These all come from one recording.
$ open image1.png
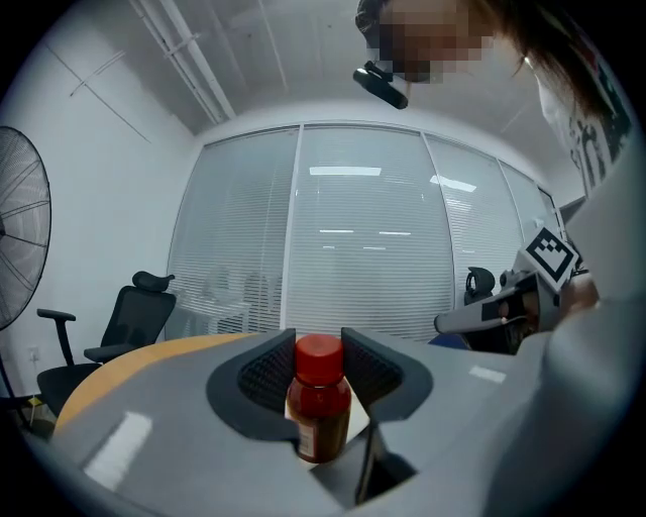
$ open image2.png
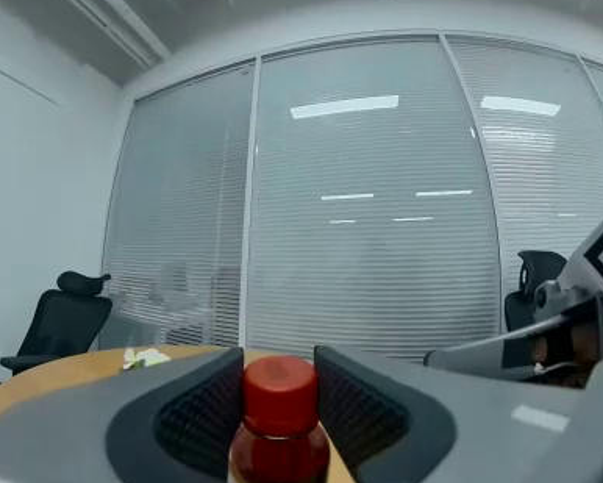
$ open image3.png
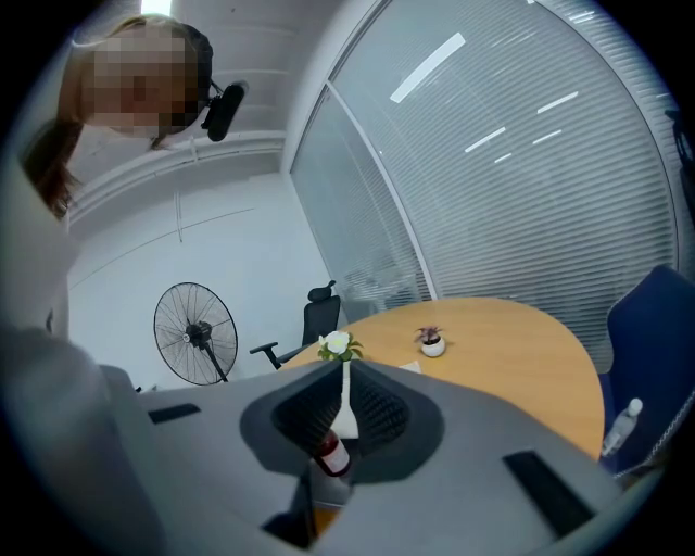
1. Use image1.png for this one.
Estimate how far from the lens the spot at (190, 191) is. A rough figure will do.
Around 1.08m
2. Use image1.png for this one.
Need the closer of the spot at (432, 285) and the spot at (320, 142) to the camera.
The spot at (432, 285)
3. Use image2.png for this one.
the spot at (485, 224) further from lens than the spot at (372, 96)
No
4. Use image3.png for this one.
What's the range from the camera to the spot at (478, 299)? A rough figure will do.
Around 0.59m
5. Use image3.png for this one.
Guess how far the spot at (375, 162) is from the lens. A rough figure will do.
Around 0.81m
